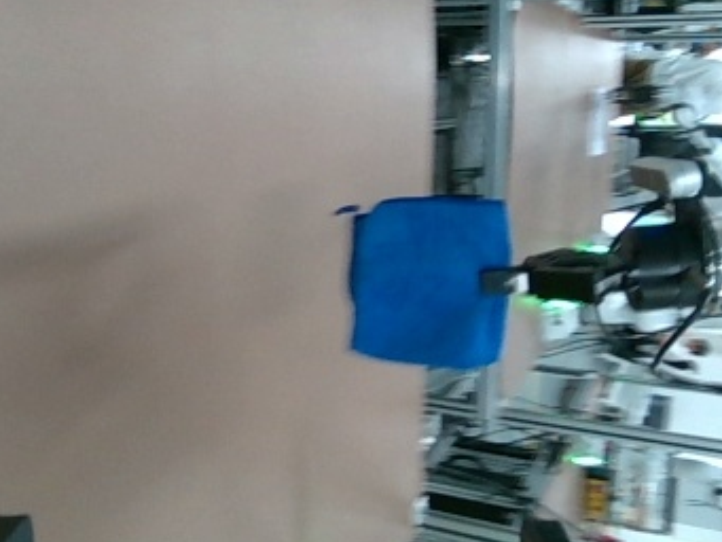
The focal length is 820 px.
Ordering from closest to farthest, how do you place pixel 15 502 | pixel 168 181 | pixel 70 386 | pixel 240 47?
pixel 15 502 < pixel 70 386 < pixel 168 181 < pixel 240 47

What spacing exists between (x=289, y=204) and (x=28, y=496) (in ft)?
1.737

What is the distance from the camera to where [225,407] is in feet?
3.259

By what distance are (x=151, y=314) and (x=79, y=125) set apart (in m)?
0.216

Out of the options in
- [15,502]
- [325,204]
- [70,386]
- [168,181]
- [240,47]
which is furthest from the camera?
[325,204]

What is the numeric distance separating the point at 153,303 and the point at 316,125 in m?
0.424

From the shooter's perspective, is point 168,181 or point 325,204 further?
point 325,204

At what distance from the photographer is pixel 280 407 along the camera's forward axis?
3.689ft

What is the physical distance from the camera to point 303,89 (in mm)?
1117

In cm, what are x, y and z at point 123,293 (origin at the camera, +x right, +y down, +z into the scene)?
(-23.3, 2.2, 79.7)

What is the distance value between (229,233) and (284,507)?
425 mm

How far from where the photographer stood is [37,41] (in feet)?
2.190

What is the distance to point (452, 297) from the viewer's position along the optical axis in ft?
2.421

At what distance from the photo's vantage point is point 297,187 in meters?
1.120

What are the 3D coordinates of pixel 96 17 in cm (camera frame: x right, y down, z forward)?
(-24.0, -22.9, 72.9)

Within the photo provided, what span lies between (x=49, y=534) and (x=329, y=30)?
2.523ft

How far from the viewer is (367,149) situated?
1333 mm

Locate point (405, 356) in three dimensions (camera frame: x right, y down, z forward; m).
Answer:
(0.040, 0.078, 0.752)

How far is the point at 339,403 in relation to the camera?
1.310 m

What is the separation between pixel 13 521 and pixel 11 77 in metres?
0.581

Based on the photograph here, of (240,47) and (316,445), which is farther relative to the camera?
(316,445)

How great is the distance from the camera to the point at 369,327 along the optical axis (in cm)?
76.4

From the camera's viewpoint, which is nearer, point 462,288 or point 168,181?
point 462,288
